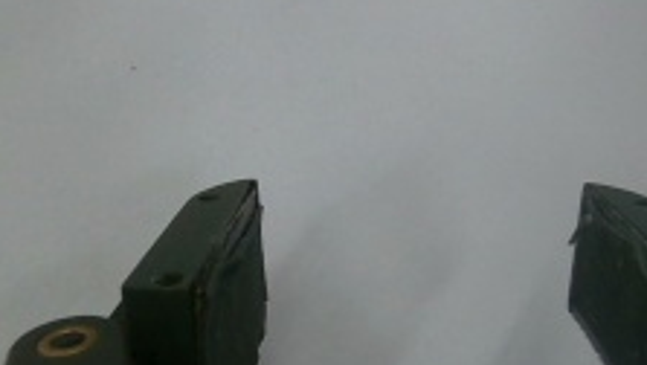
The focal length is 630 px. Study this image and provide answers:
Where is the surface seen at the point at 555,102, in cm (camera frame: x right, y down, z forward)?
(6.1, -2.1, 16.2)

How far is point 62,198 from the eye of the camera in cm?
13.2

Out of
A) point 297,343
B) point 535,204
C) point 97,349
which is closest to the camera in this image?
point 97,349

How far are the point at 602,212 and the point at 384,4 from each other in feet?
0.294

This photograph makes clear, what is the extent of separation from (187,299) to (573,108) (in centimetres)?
12.5

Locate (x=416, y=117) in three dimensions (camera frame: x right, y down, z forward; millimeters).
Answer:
(23, -16, 153)

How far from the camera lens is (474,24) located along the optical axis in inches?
6.58

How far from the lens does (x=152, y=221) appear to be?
0.133 metres

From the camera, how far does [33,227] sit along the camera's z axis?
129 millimetres

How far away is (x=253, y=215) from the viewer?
10.2cm

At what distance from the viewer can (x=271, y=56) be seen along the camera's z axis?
153mm

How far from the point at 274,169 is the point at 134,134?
30 millimetres

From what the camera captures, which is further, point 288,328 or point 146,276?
point 288,328

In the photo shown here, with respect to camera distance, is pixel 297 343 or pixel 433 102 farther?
pixel 433 102

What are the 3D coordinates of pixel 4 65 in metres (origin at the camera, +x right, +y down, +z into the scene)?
(-0.067, -0.024, 0.142)

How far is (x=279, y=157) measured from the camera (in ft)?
0.470

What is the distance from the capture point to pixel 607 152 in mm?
159

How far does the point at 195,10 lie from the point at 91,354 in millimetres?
102

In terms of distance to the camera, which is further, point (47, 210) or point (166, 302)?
point (47, 210)

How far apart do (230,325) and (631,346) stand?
5.7 centimetres

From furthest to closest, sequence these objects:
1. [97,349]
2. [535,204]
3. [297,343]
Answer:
[535,204], [297,343], [97,349]

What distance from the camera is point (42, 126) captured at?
0.452ft
